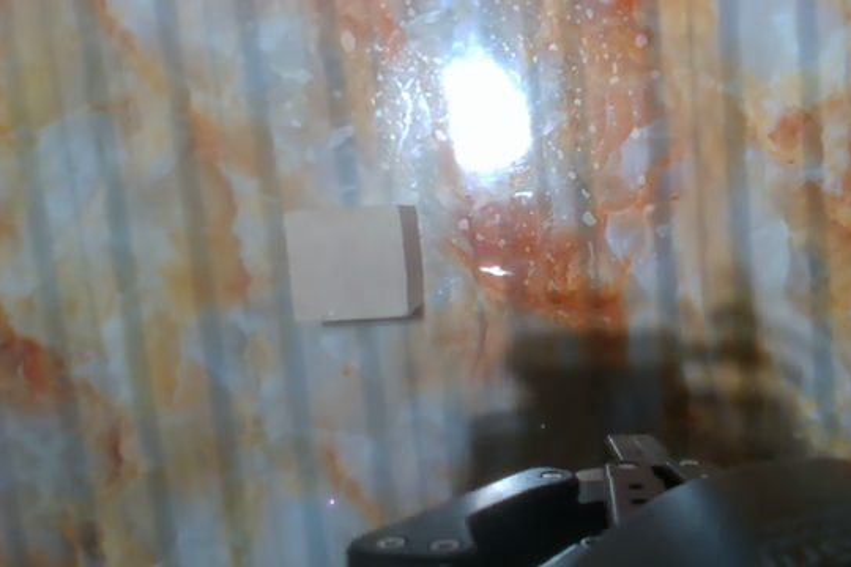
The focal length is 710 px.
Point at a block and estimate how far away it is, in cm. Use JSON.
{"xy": [353, 249], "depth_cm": 35.9}
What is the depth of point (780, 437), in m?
0.44
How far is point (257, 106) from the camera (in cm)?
41.0
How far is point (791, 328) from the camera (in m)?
0.43
